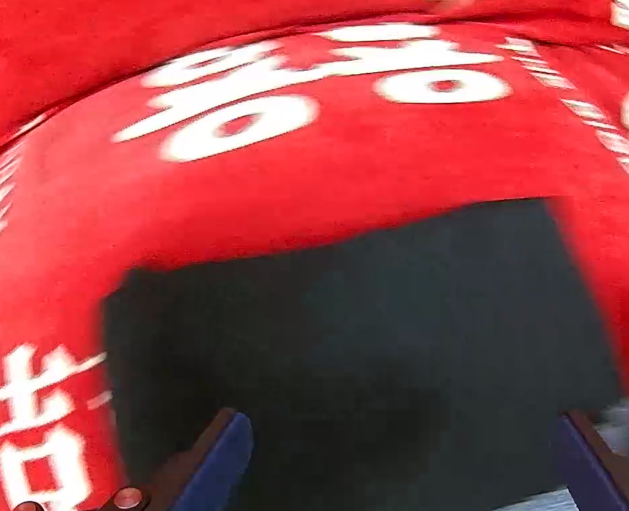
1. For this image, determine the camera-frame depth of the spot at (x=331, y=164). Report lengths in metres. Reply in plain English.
Looking through the camera, the spot at (x=331, y=164) is about 0.312 m away.
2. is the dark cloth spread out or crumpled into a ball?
spread out mostly flat
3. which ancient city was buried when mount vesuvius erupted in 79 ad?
pompeii
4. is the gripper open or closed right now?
it's open, with its two fingers spread well apart.
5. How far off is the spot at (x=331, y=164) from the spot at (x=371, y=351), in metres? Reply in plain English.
Taking depth into account, the spot at (x=371, y=351) and the spot at (x=331, y=164) are 0.158 m apart.
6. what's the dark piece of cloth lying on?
red fabric with white characters
